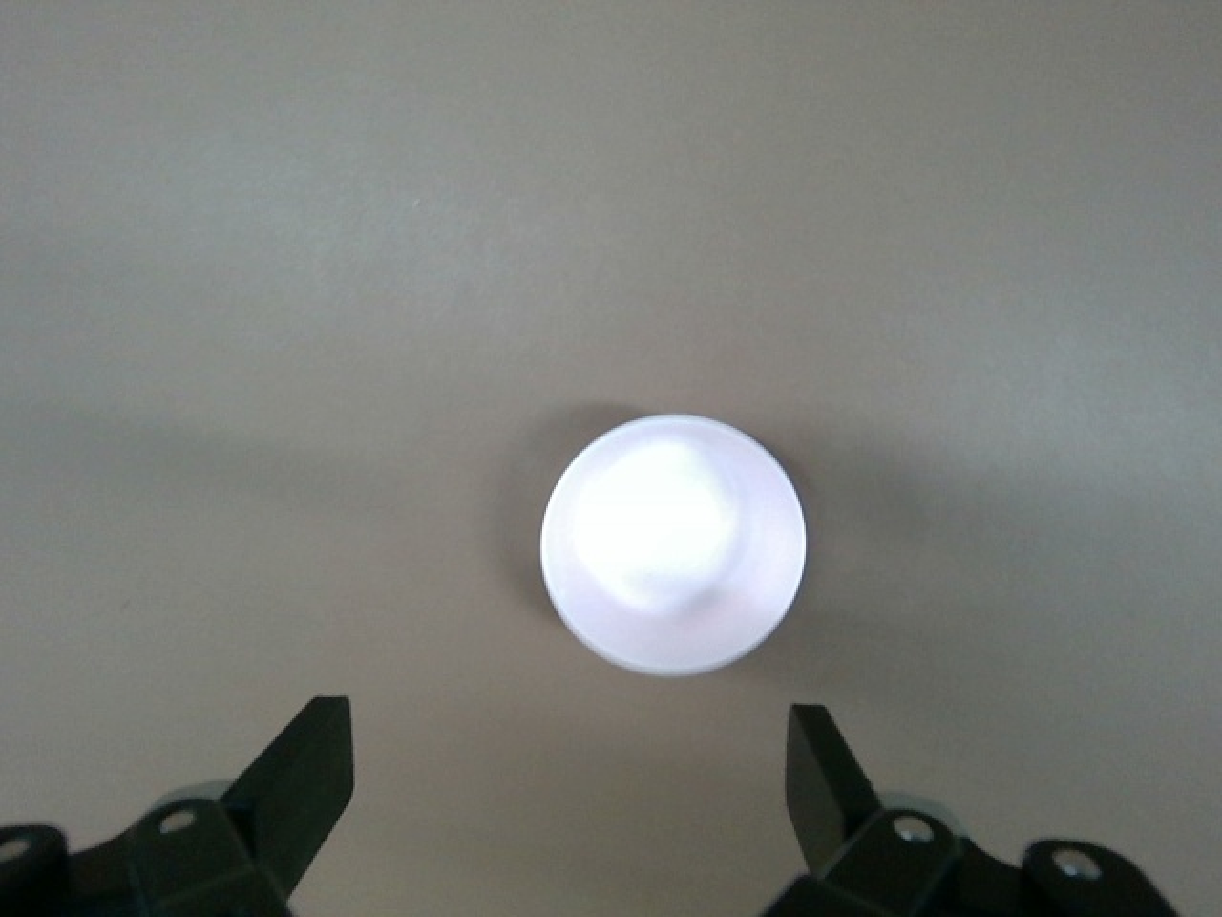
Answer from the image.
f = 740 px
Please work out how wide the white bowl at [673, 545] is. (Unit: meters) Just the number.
0.122

